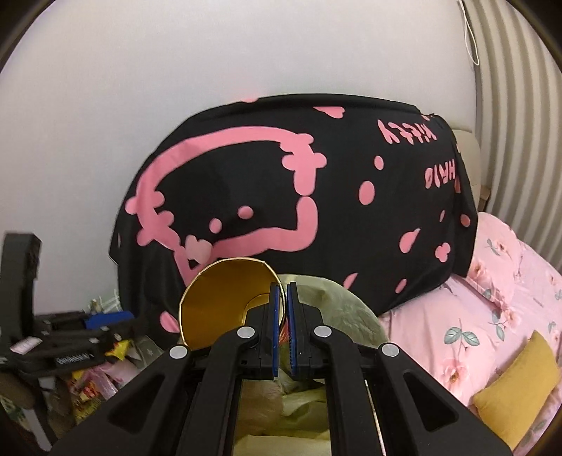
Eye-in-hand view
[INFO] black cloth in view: Yes.
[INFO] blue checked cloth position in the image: Blue checked cloth not found.
